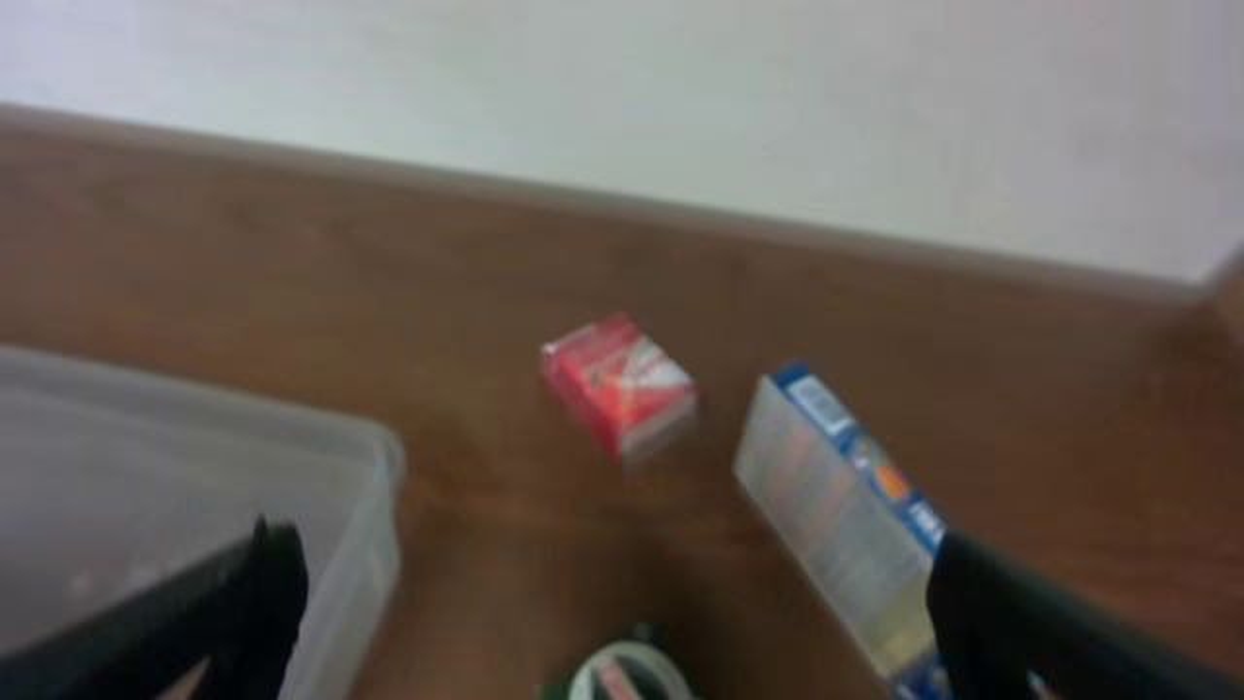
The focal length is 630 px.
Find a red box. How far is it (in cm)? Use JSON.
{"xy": [628, 391], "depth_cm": 39.4}
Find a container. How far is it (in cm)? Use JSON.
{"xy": [148, 459], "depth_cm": 36.1}
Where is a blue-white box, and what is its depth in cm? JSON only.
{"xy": [852, 518], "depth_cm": 30.3}
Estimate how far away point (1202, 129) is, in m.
0.485
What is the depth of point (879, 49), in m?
0.469
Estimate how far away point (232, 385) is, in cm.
40.8
